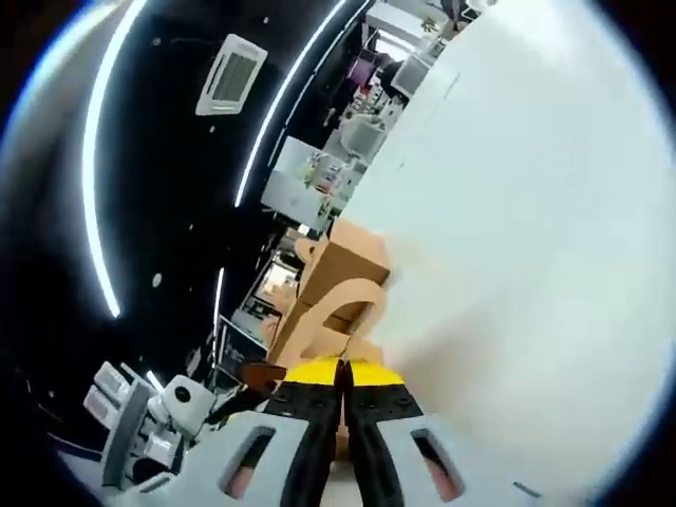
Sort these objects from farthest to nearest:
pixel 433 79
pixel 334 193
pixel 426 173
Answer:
pixel 334 193 → pixel 433 79 → pixel 426 173

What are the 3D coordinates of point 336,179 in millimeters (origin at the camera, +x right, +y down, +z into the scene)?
(-117, -1344, 3776)

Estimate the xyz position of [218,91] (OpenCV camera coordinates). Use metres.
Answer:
(-1.295, -1.699, 1.562)

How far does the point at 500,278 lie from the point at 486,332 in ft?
0.110

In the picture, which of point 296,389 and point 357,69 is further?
point 357,69

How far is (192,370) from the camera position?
4.057 metres

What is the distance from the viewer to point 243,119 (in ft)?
8.570

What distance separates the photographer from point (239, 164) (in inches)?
129.13

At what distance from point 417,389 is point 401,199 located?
291 millimetres

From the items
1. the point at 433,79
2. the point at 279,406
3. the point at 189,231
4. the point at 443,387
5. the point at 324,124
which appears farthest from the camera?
the point at 324,124

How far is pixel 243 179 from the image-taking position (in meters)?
3.664

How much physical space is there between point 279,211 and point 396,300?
5400mm

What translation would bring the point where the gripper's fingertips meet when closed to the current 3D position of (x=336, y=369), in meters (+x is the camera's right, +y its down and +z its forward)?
(-0.015, 0.002, -0.027)

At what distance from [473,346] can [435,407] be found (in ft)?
0.146

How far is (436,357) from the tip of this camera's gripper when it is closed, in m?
0.054

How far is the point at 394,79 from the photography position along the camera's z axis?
1.432 metres

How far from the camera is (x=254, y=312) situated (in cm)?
513.6

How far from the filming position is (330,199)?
369.9 centimetres

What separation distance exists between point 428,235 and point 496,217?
0.092 metres

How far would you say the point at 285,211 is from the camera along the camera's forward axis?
5219 millimetres

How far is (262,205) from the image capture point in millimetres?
5210

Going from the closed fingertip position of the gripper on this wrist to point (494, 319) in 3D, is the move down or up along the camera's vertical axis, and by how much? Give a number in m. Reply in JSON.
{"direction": "up", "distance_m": 0.019}

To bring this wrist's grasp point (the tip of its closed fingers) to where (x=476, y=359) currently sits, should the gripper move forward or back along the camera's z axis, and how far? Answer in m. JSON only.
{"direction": "back", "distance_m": 0.029}

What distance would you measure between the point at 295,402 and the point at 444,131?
1.248ft

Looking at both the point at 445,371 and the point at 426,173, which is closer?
the point at 445,371

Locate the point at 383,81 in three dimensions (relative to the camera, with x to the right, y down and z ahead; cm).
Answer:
(39.7, -168.6, 165.7)

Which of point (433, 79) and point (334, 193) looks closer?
point (433, 79)
